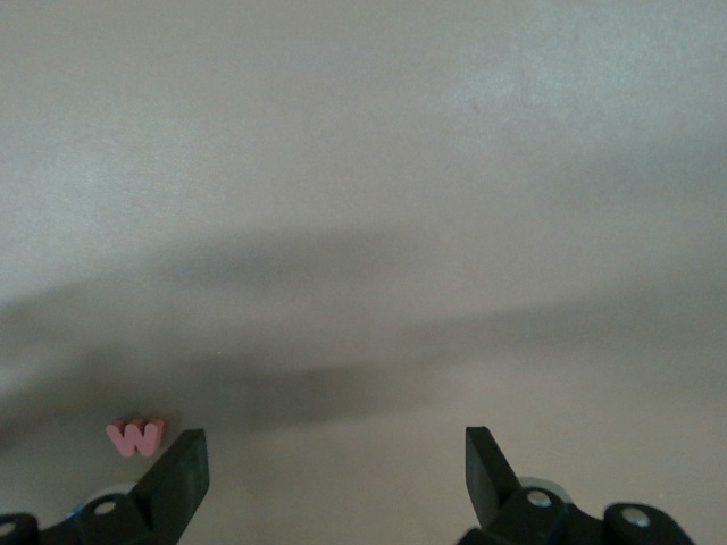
Prompt: the spot at pixel (550, 298) vs the spot at pixel (63, 403), which is further away
Response: spot at pixel (63, 403)

